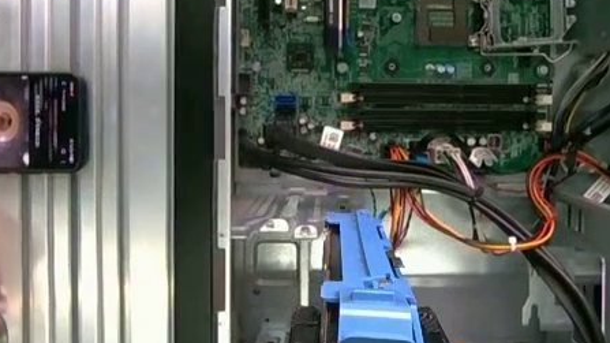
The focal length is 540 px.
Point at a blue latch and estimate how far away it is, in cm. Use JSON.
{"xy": [371, 294], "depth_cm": 13.9}
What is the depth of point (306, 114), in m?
0.418
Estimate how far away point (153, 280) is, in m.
0.436
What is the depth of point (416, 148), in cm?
41.0
